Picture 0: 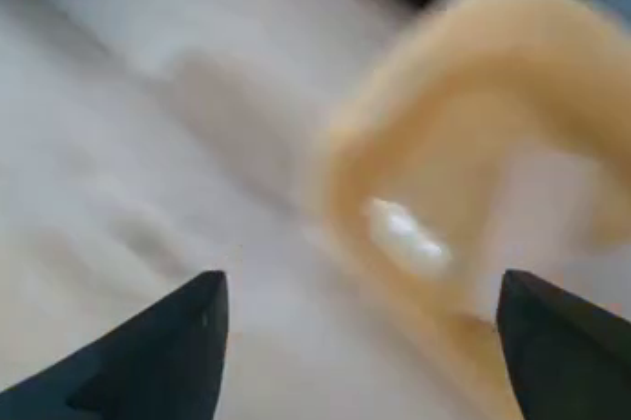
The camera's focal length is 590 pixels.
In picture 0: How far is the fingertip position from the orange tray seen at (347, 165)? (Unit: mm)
98 millimetres
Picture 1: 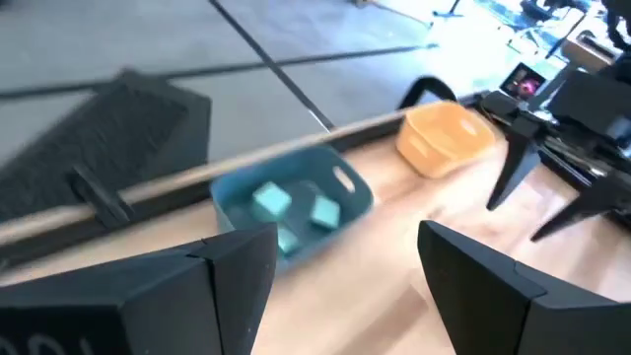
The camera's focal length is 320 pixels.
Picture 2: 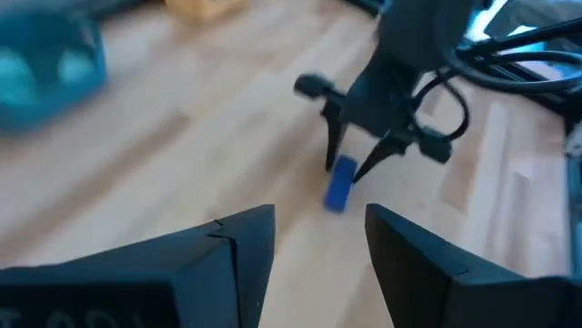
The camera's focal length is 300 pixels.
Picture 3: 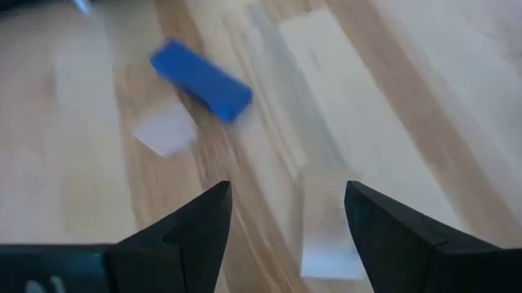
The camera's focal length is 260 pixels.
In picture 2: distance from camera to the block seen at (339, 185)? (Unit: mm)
361 millimetres
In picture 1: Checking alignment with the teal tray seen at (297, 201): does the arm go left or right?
Left
